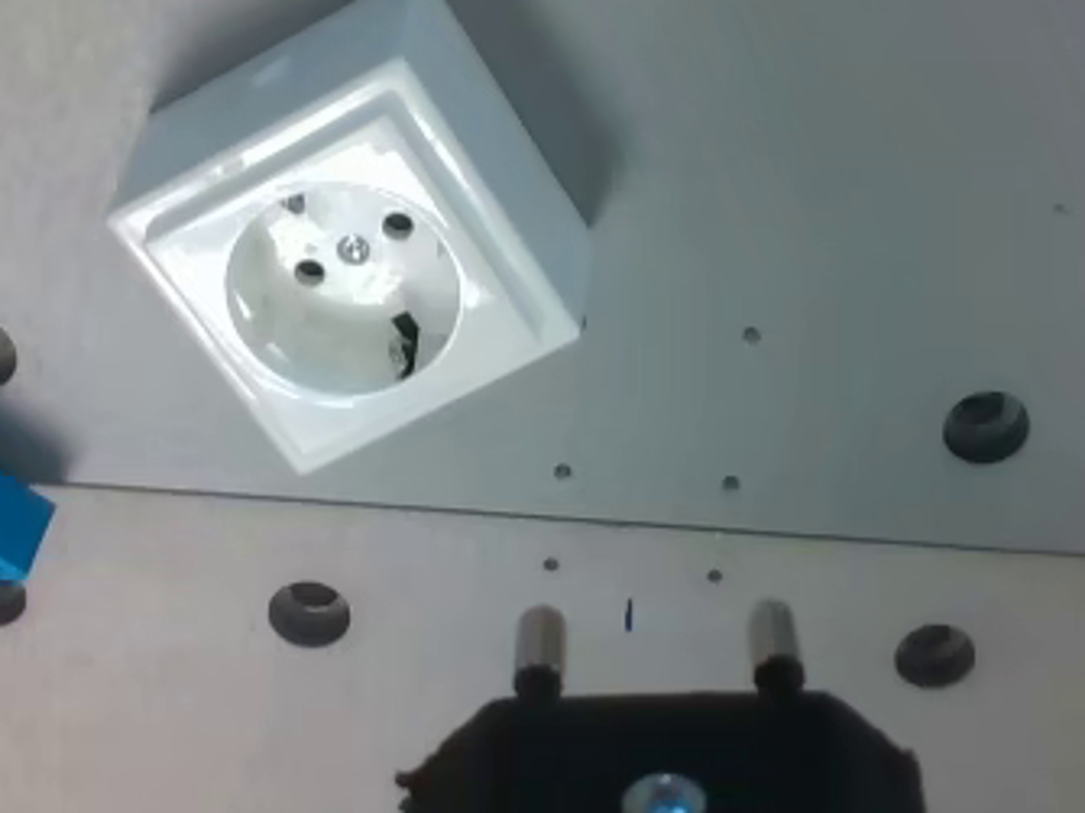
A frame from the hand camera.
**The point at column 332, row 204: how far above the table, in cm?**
3.4

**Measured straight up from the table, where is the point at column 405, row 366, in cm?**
4.8

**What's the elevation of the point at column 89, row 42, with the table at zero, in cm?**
0.0

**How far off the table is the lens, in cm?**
35.3

